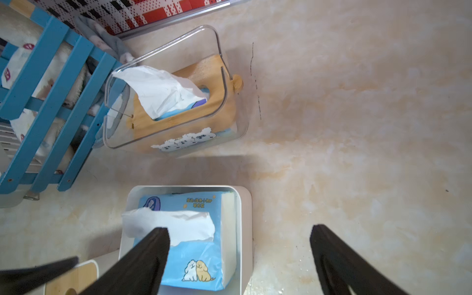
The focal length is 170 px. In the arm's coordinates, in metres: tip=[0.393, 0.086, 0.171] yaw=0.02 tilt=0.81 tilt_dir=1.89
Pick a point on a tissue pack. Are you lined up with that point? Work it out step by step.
Tissue pack: at (200, 266)
Spot straight below the gripper: (270, 216)
Offset right in the picture ≈ -0.075 m
Offset up in the picture ≈ -0.049 m
Picture right, in the arm's axes = (cos(yaw), sin(yaw)) = (cos(0.02), sin(0.02)) = (1.000, 0.020)
Picture up, in the arm's axes = (-sin(yaw), cos(yaw)) = (-0.020, 1.000)
Move = offset right * picture right + offset up * picture up = -0.075 * (1.000, 0.020) + (-0.049) * (-0.020, 1.000) = (-0.074, -0.051) m
Goal = tip + move = (0.393, 0.086) + (-0.074, -0.051) = (0.319, 0.035) m
Length of the move = sqrt((-0.074)^2 + (-0.051)^2) = 0.090 m
Lined up (within 0.02 m)? 0.090 >= 0.02, so no
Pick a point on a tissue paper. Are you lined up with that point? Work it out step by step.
Tissue paper: at (168, 92)
Spot straight below the gripper: (270, 216)
Offset right in the picture ≈ -0.137 m
Offset up in the picture ≈ 0.164 m
Picture right, in the arm's axes = (cos(yaw), sin(yaw)) = (cos(0.02), sin(0.02)) = (1.000, 0.020)
Picture up, in the arm's axes = (-sin(yaw), cos(yaw)) = (-0.020, 1.000)
Move = offset right * picture right + offset up * picture up = -0.137 * (1.000, 0.020) + 0.164 * (-0.020, 1.000) = (-0.140, 0.161) m
Goal = tip + move = (0.393, 0.086) + (-0.140, 0.161) = (0.253, 0.247) m
Length of the move = sqrt((-0.140)^2 + 0.161^2) = 0.213 m
Lined up (within 0.02 m)? 0.213 >= 0.02, so no
